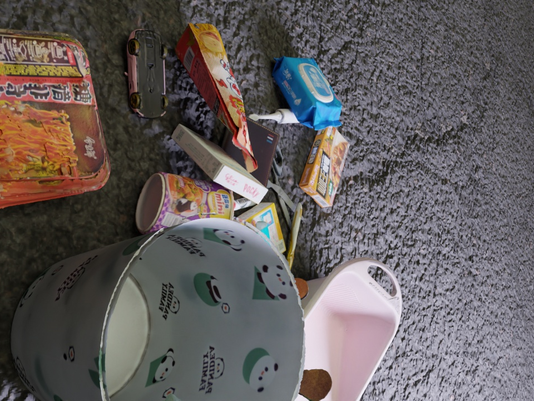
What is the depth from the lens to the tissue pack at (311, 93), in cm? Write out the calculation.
Edges: (284, 56), (328, 126)
Physical size across the view ≈ 14.9 cm
Apparent size = √((328 - 284)² + (126 - 56)²) = 83 px
Focal length ≈ 510 px
Depth = focal length · physical size / apparent size = 510 · 14.9 / 83 = 91.6 cm
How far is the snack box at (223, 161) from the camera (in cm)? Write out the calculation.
Edges: (174, 129), (260, 202)
Physical size across the view ≈ 15.7 cm
Apparent size = √((260 - 174)² + (202 - 129)²) = 113 px
Depth = focal length · physical size / apparent size = 510 · 15.7 / 113 = 70.9 cm
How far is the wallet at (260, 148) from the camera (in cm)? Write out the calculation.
Edges: (225, 132), (270, 171)
Physical size across the view ≈ 9.6 cm
Apparent size = √((270 - 225)² + (171 - 132)²) = 60 px
Depth = focal length · physical size / apparent size = 510 · 9.6 / 60 = 81.6 cm
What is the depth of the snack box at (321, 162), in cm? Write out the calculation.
Edges: (337, 128), (314, 199)
Physical size across the view ≈ 14.3 cm
Apparent size = √((337 - 314)² + (199 - 128)²) = 75 px
Depth = focal length · physical size / apparent size = 510 · 14.3 / 75 = 97.2 cm
